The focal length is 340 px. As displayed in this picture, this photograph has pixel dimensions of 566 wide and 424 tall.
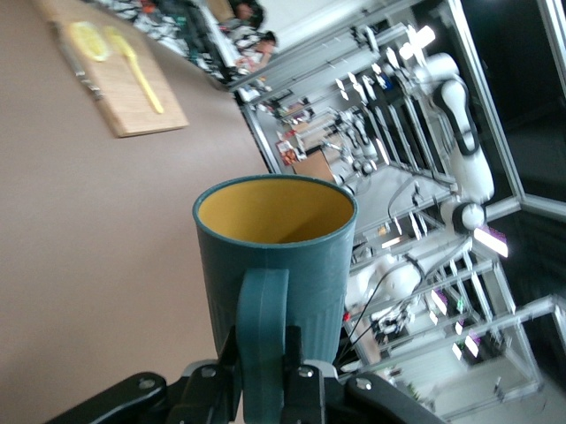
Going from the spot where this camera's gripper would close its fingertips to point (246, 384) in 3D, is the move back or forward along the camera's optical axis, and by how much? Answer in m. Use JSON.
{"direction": "back", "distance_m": 0.027}

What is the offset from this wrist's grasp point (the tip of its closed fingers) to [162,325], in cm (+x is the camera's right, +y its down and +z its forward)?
(-15.2, 8.2, 28.3)

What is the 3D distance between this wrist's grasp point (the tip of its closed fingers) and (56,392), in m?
0.229

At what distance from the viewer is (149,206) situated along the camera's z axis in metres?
0.545

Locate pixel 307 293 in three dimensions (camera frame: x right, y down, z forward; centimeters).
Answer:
(0.9, 3.4, 14.8)

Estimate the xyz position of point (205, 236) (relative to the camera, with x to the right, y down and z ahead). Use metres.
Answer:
(-0.034, 0.009, 0.146)

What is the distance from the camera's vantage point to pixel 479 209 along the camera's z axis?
109.4 centimetres

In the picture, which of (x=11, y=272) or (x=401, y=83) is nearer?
(x=11, y=272)

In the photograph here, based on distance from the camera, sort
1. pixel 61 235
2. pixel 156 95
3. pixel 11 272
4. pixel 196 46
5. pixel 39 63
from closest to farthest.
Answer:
pixel 11 272
pixel 61 235
pixel 39 63
pixel 156 95
pixel 196 46

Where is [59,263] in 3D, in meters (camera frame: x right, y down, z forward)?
(-0.224, 0.047, 0.336)

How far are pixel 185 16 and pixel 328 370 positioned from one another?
142.8cm

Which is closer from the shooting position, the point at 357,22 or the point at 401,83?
the point at 401,83

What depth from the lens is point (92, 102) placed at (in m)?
0.510

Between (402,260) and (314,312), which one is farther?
(402,260)

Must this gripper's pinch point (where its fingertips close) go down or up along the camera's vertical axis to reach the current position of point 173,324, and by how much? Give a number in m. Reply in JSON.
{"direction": "down", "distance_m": 0.088}

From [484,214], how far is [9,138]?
120.4 cm

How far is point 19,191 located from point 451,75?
1.117 m

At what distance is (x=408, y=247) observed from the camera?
1238 millimetres

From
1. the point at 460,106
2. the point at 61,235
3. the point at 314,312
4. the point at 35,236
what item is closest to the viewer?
the point at 314,312

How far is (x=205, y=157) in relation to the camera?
0.927 metres

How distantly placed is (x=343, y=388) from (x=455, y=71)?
117.0cm

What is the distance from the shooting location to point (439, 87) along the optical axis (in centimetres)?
102.8

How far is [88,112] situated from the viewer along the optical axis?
491 mm

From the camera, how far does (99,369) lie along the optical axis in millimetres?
328

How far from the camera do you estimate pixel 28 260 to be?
0.306m

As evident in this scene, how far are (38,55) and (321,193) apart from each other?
0.461 meters
